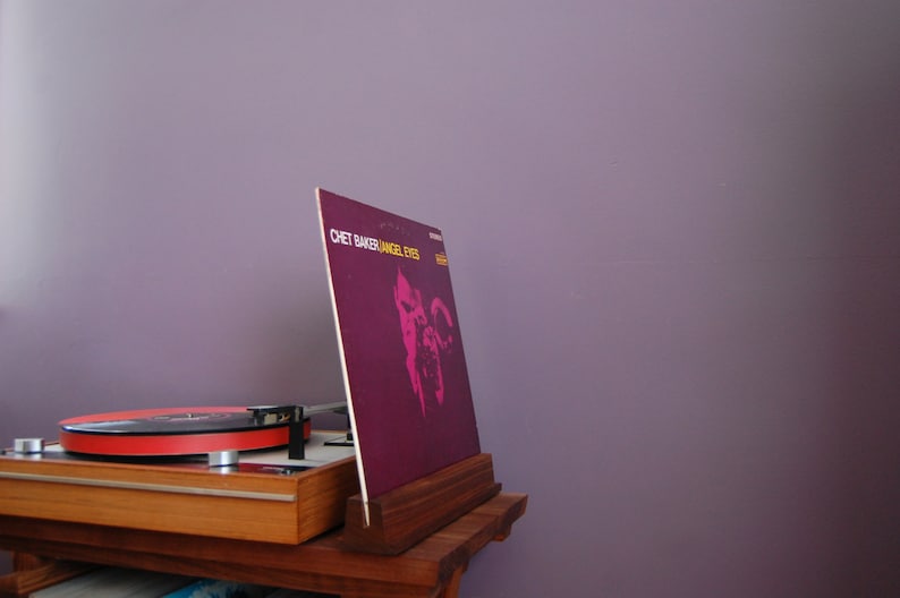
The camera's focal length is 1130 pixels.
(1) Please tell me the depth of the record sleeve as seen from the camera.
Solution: 4.2 feet.
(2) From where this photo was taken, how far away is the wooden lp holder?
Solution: 3.9 feet.
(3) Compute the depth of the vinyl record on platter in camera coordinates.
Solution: 4.2 feet.
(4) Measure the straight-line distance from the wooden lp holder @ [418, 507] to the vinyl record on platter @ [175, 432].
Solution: 1.0 feet.
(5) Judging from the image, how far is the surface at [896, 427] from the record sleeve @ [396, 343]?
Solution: 2.1 feet.
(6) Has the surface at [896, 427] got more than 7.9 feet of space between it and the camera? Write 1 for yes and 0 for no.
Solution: 0
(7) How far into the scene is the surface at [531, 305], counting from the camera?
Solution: 5.2 feet.
